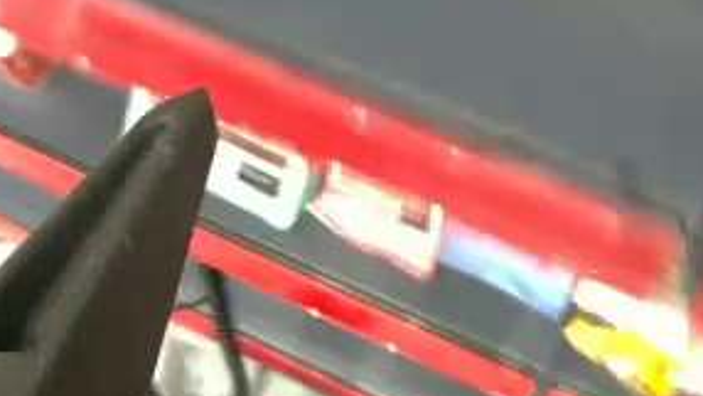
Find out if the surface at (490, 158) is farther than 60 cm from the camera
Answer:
no
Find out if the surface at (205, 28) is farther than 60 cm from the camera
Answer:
no
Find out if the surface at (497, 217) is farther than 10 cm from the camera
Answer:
yes
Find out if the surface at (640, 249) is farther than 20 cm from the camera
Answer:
yes
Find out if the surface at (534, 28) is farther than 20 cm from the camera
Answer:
yes
